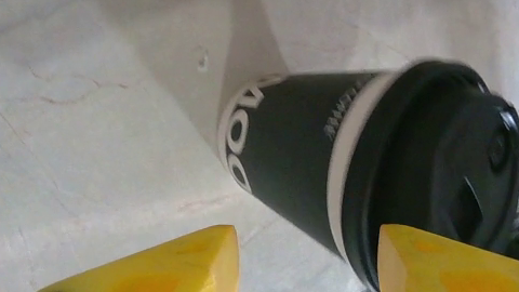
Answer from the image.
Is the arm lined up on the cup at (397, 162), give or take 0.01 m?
no
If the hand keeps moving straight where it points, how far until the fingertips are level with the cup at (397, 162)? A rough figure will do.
Estimated 0.04 m.
